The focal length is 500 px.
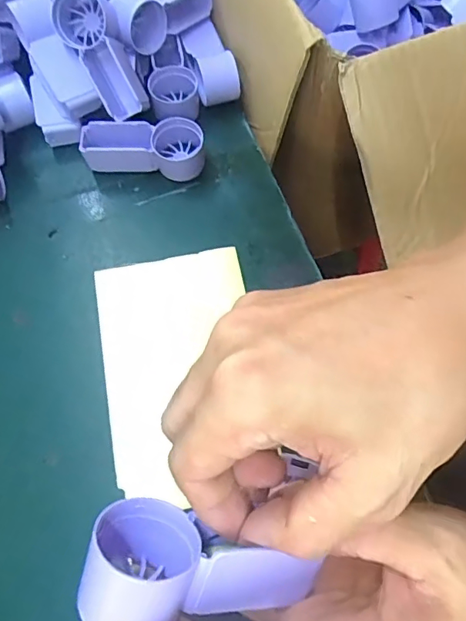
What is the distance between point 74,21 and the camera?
0.385m

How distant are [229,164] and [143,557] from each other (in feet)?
0.987

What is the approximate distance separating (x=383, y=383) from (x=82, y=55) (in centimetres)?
34.3

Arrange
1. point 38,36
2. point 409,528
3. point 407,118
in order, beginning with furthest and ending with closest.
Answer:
1. point 38,36
2. point 407,118
3. point 409,528

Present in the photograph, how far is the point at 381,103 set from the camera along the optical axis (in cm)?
32.0

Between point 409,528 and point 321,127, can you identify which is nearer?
point 409,528

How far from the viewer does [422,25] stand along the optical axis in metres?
0.473

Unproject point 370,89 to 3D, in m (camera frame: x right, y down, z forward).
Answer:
(0.089, -0.143, 0.316)

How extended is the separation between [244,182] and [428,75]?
0.510 feet

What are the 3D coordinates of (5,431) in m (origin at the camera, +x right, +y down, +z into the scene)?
(-0.154, 0.081, 0.353)

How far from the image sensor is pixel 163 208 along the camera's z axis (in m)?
0.405

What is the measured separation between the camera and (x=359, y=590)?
0.702 feet

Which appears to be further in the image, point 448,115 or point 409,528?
point 448,115

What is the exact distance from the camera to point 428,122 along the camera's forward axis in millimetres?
328

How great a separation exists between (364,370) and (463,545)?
87 mm

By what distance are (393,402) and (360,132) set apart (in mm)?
228

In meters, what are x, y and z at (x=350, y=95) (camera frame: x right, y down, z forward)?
(0.076, -0.139, 0.316)

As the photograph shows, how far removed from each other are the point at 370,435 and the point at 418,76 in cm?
26.3

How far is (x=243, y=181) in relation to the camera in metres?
0.406

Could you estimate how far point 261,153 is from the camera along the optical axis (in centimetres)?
41.7

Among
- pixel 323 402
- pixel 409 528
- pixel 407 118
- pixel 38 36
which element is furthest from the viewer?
pixel 38 36

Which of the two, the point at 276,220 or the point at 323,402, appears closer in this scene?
the point at 323,402

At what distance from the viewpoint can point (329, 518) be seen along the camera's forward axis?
17.3cm
